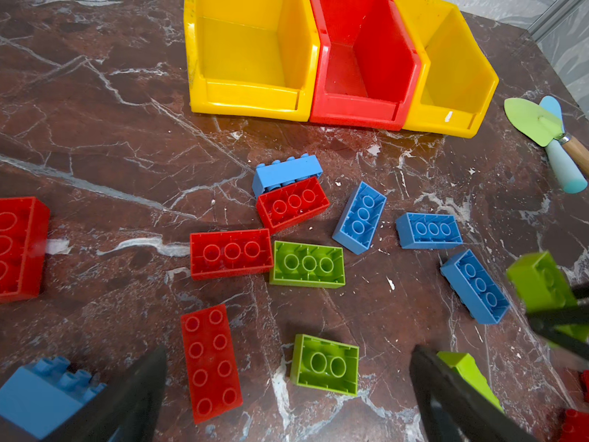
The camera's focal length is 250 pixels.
Q1. If you reflected this image in a mirror held along its bottom edge, would the reflection show the red lego at (x=5, y=246) to the left or right of the green brick at (x=322, y=360)?
A1. left

Q2. Suppose a fan blew on the red lego at (x=5, y=246) from the side that faces the centre of the picture. Which way would it get pushed, right or left?
A2. left

